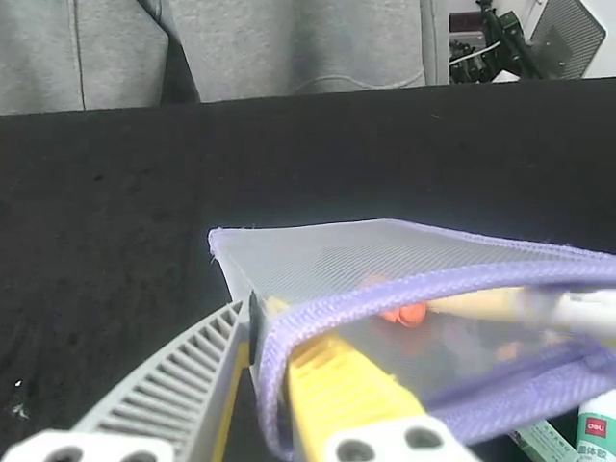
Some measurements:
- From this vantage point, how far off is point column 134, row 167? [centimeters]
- 37.4 cm from the camera.
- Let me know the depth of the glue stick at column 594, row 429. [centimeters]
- It's 21.8 cm away.
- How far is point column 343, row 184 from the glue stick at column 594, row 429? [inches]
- roughly 8.4 in
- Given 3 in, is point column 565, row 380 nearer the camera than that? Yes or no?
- No.
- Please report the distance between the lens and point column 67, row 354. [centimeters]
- Maybe 28.1 cm.
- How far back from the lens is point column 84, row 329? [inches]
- 11.4 in from the camera.
